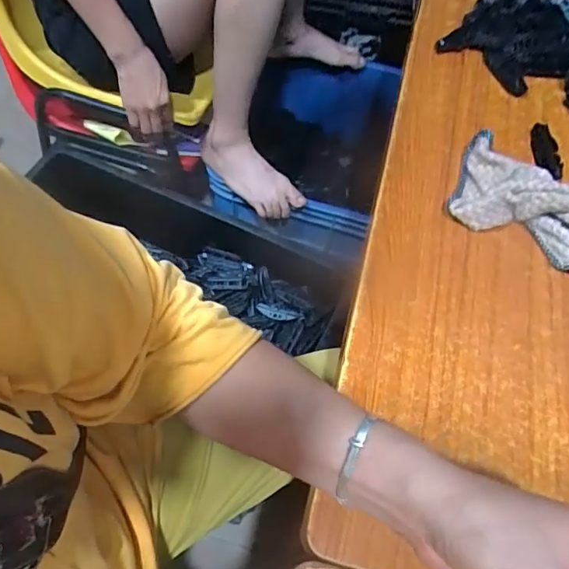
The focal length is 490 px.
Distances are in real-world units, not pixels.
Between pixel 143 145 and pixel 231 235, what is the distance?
22.3 cm

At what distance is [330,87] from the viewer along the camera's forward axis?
1.138 metres

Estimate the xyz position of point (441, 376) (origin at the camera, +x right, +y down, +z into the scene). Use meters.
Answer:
(0.130, 0.078, 0.410)

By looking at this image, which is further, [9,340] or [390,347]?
[390,347]

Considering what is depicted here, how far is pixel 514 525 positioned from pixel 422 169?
1.265 ft

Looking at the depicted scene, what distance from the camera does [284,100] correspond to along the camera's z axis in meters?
1.190

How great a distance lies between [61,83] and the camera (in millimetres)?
835

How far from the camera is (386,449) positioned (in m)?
0.268

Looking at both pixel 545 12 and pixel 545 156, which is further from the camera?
pixel 545 12

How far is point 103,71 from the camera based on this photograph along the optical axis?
0.803 meters

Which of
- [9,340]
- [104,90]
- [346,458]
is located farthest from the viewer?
[104,90]

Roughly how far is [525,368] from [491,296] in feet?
0.241

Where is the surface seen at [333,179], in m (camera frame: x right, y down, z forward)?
(0.103, -0.225, 1.123)

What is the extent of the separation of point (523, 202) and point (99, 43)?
0.596 metres

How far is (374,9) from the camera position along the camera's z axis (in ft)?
4.135

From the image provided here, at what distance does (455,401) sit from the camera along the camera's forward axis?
0.399m

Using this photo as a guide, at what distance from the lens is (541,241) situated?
500mm

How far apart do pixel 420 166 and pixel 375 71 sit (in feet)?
2.120

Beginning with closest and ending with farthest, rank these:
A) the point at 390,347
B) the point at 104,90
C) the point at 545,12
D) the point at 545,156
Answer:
the point at 390,347 < the point at 545,156 < the point at 545,12 < the point at 104,90

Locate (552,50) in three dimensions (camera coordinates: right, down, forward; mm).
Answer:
(310, -267, 636)

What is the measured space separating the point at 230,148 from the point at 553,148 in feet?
1.582

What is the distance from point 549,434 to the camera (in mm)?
394

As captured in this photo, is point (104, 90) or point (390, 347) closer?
point (390, 347)
